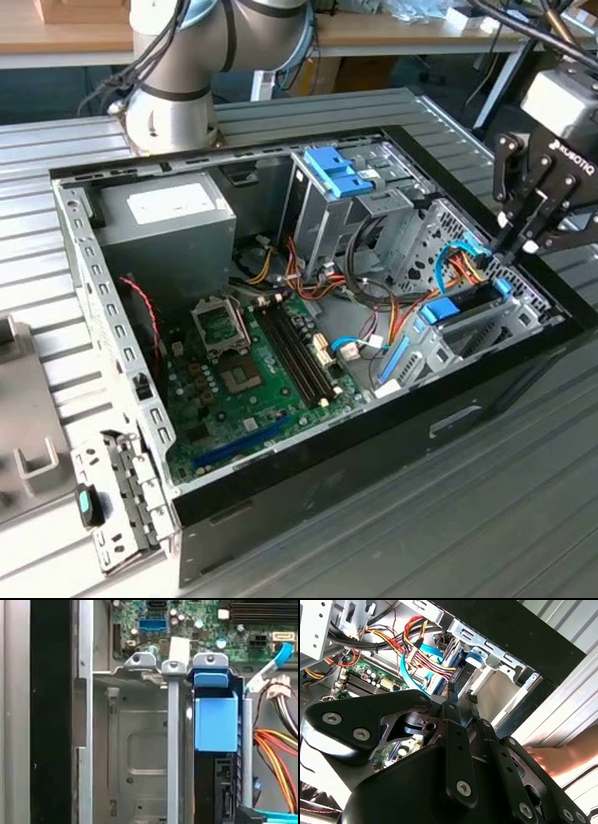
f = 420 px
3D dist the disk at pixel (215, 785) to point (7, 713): 23.5 cm
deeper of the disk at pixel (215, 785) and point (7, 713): point (7, 713)
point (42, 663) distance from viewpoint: 19.5 cm
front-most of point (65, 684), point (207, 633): point (65, 684)
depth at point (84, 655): 20.0 cm
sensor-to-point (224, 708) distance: 20.3 cm
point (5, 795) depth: 38.2 cm
